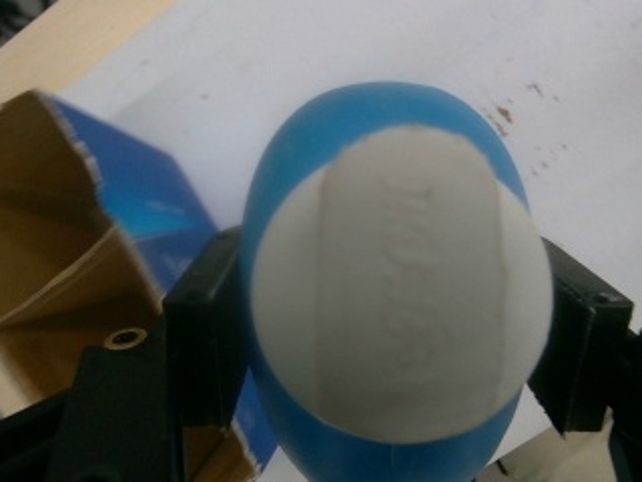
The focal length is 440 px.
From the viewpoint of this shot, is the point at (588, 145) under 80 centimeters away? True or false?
True
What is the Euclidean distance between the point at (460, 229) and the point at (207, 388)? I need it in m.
Roughly 0.05 meters in a straight line.
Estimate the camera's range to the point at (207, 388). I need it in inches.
Roughly 3 inches from the viewpoint.
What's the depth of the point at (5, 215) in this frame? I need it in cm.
Somewhere near 31 centimeters.
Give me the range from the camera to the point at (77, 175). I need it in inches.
Roughly 14 inches from the viewpoint.
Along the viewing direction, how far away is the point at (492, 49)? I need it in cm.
I'd estimate 37 centimeters.
